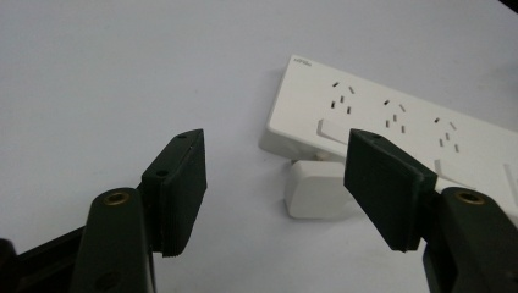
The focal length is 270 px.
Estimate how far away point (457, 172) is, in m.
0.19
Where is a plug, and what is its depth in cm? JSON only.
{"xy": [318, 189], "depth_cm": 15.5}
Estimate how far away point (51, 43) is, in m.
0.21
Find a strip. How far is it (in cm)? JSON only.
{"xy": [391, 116], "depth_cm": 20.7}
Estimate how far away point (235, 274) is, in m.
0.15
